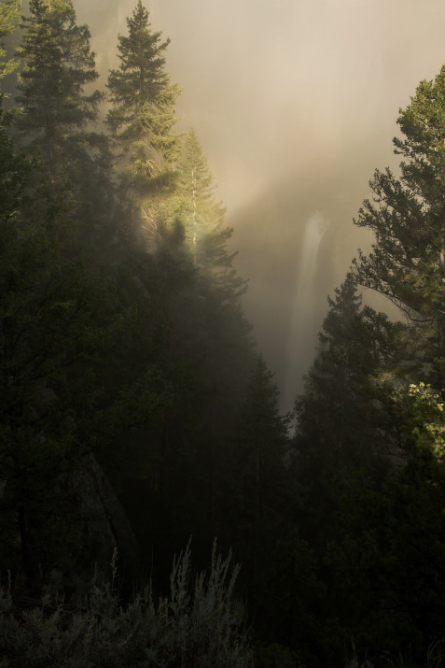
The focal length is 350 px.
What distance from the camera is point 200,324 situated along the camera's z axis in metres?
24.7

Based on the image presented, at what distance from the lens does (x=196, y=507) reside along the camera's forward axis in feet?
62.1

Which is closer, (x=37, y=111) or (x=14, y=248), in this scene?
(x=14, y=248)

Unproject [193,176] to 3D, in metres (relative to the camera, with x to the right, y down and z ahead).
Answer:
(-2.48, -13.45, 30.20)

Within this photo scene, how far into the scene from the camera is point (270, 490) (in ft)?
58.6

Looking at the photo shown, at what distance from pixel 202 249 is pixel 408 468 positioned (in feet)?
80.1

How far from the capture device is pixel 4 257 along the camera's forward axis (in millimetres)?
6903

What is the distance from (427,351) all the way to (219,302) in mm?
18786

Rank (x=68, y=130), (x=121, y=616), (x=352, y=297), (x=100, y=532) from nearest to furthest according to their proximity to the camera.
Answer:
(x=121, y=616) < (x=100, y=532) < (x=68, y=130) < (x=352, y=297)

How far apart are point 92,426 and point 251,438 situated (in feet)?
38.1

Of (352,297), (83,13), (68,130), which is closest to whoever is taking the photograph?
(68,130)

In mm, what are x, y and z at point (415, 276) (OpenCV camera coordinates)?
(5972, -1780, 10909)

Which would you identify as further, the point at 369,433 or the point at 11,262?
the point at 369,433

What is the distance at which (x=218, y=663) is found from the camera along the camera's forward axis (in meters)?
2.82

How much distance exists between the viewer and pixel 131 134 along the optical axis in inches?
941

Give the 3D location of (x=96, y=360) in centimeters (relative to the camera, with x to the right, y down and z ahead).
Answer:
(-306, 64, 853)

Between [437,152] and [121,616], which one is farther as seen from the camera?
[437,152]

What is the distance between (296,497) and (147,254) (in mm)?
16169

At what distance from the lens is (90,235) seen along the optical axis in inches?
850

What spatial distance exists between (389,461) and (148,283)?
43.3ft

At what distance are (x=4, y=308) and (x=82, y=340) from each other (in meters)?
1.64

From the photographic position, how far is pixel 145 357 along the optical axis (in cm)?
1388

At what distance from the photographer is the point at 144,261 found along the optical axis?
765 inches
